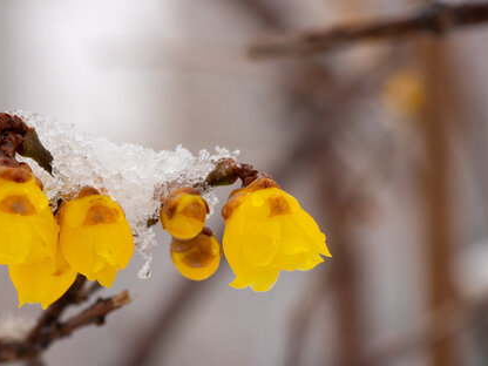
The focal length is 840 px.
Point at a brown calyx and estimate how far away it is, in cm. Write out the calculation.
Location: (245, 191)
Opposite edges: (222, 210), (269, 177)
Apparent size = √((269 − 222)² + (210 − 177)²) = 57 px
Actual size ≈ 1.0 cm
Depth = focal length × actual size / apparent size = 840 × 1.0 / 57 = 14.7 cm
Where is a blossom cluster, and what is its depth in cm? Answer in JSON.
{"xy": [95, 217], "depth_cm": 14.3}
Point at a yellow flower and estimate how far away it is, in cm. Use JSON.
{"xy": [1, 218], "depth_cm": 14.0}
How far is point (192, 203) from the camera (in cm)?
14.8
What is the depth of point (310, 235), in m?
0.15
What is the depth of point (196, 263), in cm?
15.7
